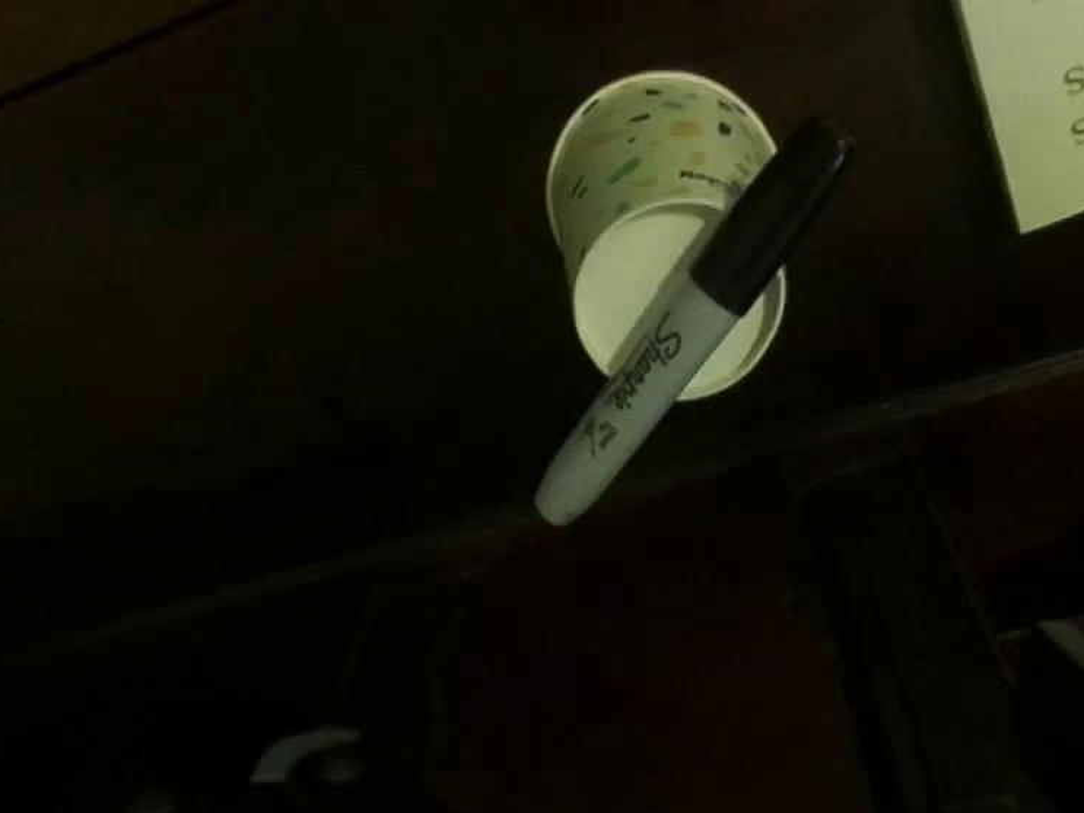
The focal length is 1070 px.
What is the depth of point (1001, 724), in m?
0.302
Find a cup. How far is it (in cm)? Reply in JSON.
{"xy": [663, 148], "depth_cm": 32.4}
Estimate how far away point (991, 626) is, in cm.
33.8
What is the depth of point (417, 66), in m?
0.383
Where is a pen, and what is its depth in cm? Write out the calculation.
Position in the image: (740, 260)
Edges: (538, 507), (836, 134)
Apparent span = √((836 − 538)² + (507 − 134)²) = 477 px
Actual span ≈ 13.3 cm
Depth = focal length × actual span ÷ apparent span = 1070 × 13.3 ÷ 477 = 29.8 cm
